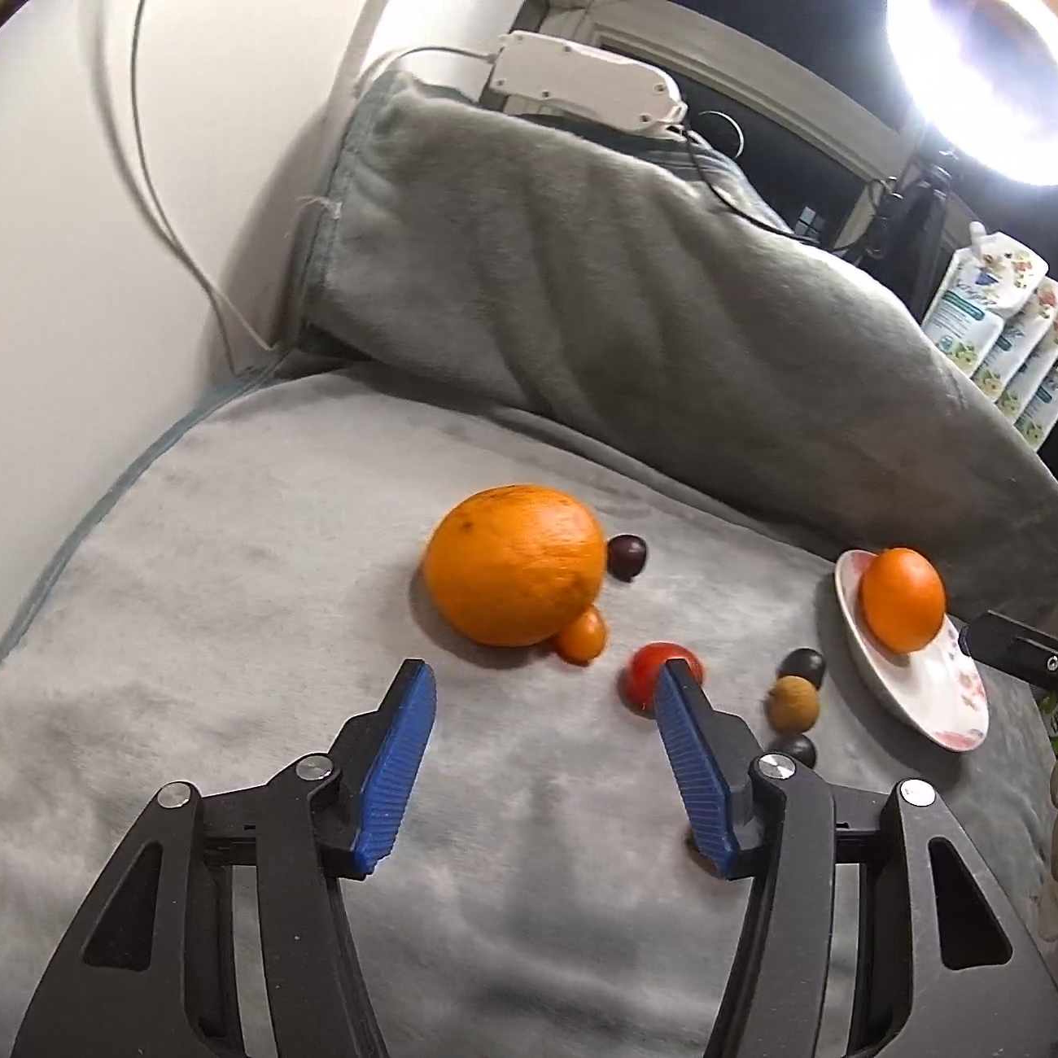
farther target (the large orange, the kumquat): The kumquat
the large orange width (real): 7.1 centimeters
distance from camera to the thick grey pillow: 26.0 centimeters
